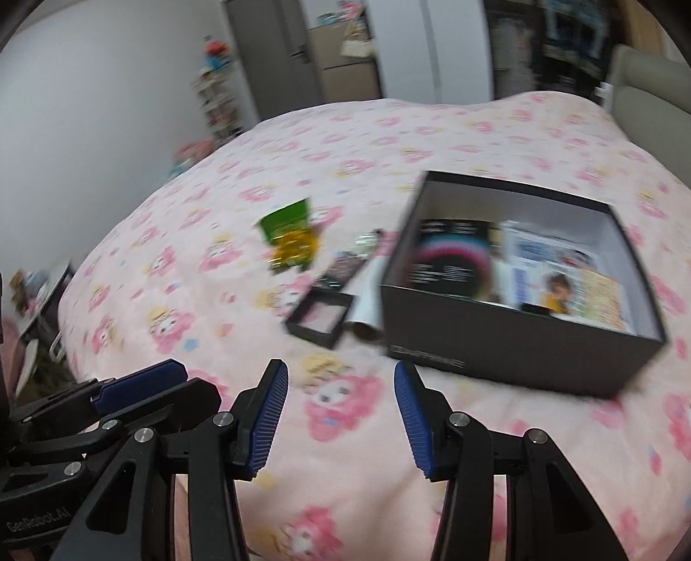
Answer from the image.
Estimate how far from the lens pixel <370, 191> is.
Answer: 54.1 cm.
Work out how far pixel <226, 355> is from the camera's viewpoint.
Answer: 31.5 cm.
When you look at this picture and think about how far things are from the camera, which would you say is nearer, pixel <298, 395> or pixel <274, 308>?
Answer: Pixel <298, 395>.
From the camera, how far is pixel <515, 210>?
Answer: 33.9 cm.
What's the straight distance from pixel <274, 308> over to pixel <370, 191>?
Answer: 31.5 cm.
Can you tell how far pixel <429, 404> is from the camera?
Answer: 8.5 cm.
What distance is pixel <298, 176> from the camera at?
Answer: 65.9 cm.
